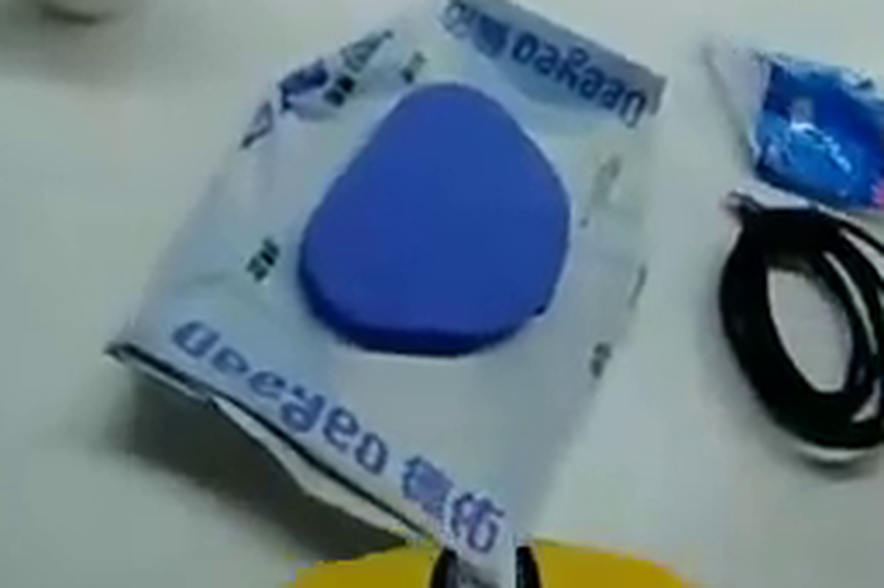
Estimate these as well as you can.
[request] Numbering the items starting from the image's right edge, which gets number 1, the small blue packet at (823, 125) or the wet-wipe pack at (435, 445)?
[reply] the small blue packet
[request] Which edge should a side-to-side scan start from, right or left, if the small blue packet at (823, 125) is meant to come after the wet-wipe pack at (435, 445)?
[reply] left
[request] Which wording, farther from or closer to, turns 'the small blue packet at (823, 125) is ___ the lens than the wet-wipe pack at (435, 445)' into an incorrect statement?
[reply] closer to
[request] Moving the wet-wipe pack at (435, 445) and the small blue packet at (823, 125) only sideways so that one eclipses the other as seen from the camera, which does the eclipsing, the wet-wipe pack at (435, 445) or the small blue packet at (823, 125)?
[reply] the wet-wipe pack
